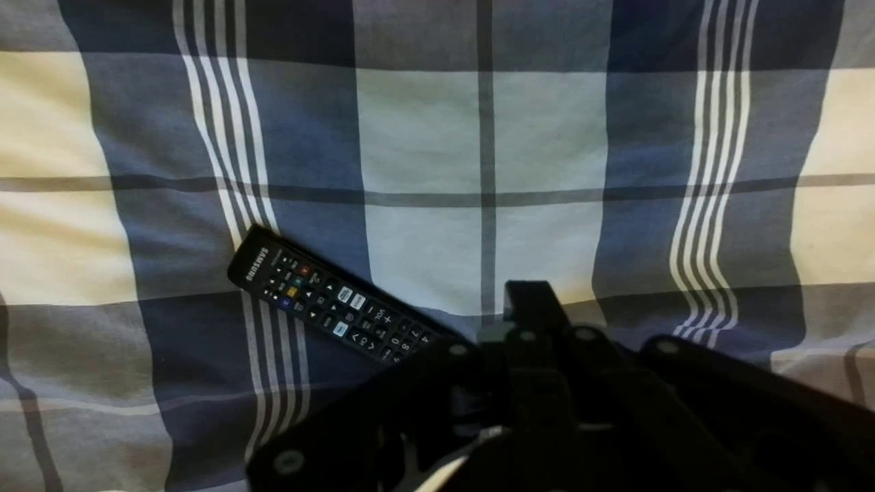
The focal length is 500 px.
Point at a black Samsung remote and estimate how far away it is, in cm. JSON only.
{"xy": [305, 285], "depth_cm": 33.6}
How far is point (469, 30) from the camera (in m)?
0.301
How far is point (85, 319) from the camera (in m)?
0.319
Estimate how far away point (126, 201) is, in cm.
31.1
